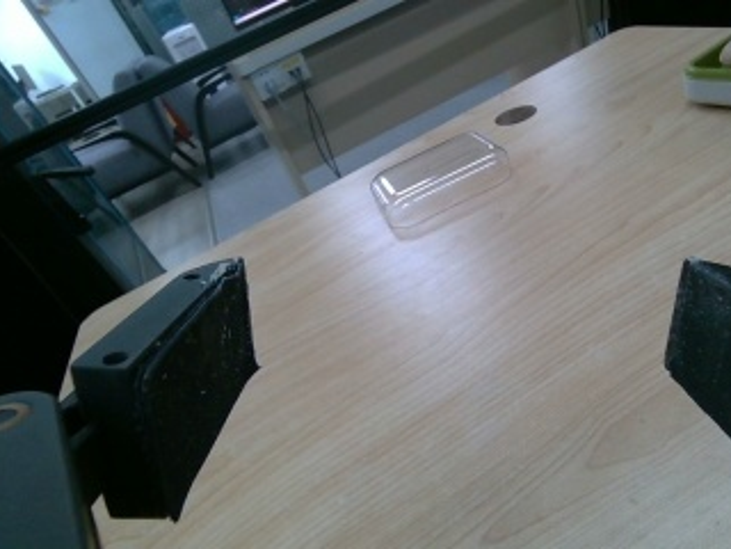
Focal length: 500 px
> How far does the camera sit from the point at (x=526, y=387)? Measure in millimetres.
275 millimetres.
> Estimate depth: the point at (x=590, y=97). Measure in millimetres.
524 millimetres.
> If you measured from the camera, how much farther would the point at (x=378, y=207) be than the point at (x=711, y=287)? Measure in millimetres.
438 millimetres.
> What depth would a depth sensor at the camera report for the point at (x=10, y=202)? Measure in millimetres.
1134 millimetres.
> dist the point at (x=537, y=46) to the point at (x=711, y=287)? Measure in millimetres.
1689 millimetres.
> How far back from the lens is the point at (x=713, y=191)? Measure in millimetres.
331 millimetres.
